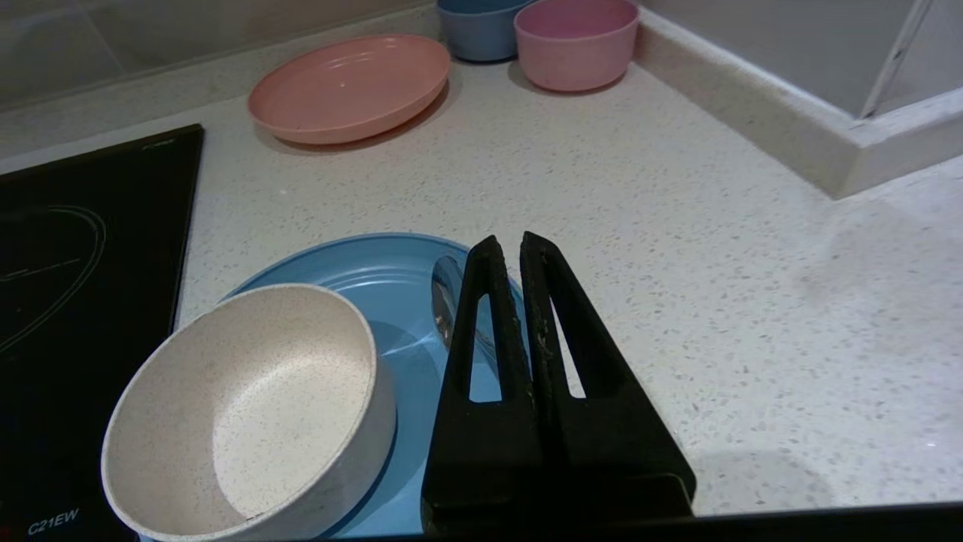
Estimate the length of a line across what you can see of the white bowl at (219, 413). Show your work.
Physical size ~ 12.3 cm
Endpoints: (112, 416), (394, 409)
Size in pixels = sqrt((394 - 112)**2 + (416 - 409)**2) = 282 px
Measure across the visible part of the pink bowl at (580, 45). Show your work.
Physical size ~ 11.0 cm
Endpoints: (517, 45), (633, 45)
Size in pixels = 633 - 517 = 116 px
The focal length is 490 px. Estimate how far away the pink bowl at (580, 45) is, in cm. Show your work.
Distance = focal length * physical size / size in pixels = 490 * 11.0 / 116 = 46.5 cm
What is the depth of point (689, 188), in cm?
37.4
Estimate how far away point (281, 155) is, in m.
0.462
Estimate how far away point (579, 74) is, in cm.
46.7
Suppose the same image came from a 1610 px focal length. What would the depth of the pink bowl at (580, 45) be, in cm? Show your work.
Distance = focal length * physical size / size in pixels = 1610 * 11.0 / 116 = 152.7 cm
